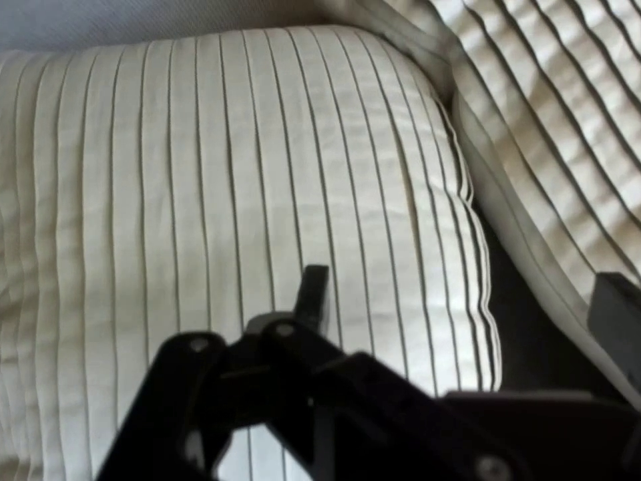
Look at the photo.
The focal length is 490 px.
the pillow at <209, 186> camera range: 233 mm.
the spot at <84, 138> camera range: 251 mm.
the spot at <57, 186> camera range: 247 mm.
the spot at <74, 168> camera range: 247 mm.
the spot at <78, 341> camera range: 229 mm.
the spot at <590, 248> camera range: 233 mm.
